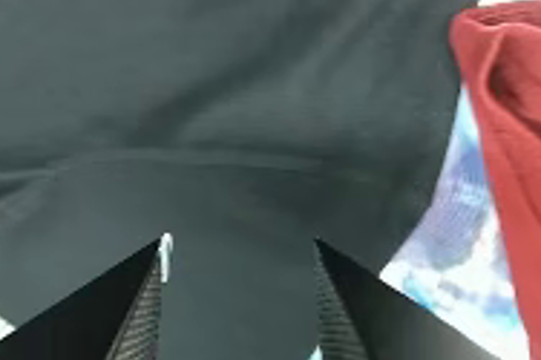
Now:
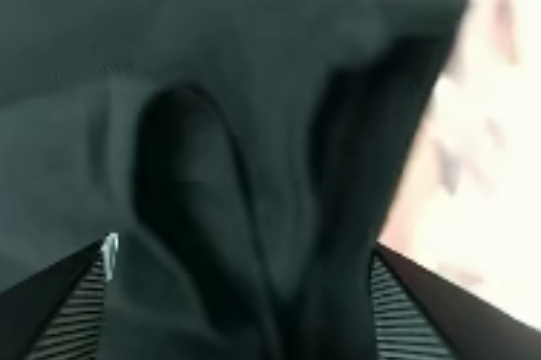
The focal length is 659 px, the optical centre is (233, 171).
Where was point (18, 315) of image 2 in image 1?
on the gripper
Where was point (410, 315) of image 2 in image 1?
on the gripper
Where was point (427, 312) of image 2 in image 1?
on the gripper
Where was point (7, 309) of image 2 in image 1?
on the gripper
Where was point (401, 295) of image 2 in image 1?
on the gripper
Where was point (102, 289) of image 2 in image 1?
on the gripper
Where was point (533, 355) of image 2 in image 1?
on the gripper
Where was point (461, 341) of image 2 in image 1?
on the gripper
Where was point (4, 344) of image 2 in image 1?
on the gripper
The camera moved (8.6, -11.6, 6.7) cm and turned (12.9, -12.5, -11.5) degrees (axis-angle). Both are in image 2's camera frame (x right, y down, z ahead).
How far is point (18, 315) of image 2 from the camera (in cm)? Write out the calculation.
Same point in image 1: it moves with the camera, so can't triangulate
Depth: about 11.7 cm
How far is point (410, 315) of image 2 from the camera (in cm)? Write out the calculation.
Same point in image 1: it moves with the camera, so can't triangulate
Depth: about 13.5 cm
